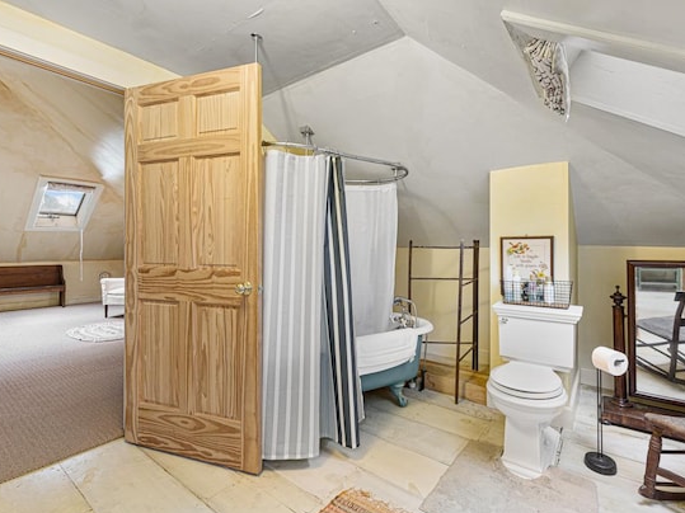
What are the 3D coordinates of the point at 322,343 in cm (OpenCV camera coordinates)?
(-11, 51, 204)

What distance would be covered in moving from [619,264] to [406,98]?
212 cm

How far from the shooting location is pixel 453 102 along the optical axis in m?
2.15

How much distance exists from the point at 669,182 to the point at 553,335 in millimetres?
1151

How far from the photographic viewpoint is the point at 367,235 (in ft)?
9.31

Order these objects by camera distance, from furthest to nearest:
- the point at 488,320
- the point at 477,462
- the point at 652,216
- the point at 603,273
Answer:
the point at 488,320, the point at 603,273, the point at 652,216, the point at 477,462

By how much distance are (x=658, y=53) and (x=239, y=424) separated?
7.34 ft

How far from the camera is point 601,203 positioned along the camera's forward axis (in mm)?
2298

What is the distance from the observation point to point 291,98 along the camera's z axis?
2664 mm

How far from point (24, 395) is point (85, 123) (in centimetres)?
298

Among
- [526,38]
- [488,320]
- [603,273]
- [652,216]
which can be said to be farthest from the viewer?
[488,320]

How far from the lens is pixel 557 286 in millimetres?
2140

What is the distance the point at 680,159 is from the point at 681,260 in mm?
971

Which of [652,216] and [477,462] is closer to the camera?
[477,462]

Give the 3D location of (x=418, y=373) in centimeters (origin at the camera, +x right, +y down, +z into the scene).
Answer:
(66, 99, 290)

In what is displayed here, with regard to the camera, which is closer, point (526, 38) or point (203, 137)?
point (526, 38)

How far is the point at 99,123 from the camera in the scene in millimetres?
4133

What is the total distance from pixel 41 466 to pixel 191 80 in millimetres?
2200

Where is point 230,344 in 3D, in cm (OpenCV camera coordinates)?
(-58, 47, 189)

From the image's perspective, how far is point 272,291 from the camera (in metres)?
1.93

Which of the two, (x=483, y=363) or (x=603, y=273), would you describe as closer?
(x=603, y=273)

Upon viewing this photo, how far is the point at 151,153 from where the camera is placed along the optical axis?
2.06 metres

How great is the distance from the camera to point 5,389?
2.92 meters
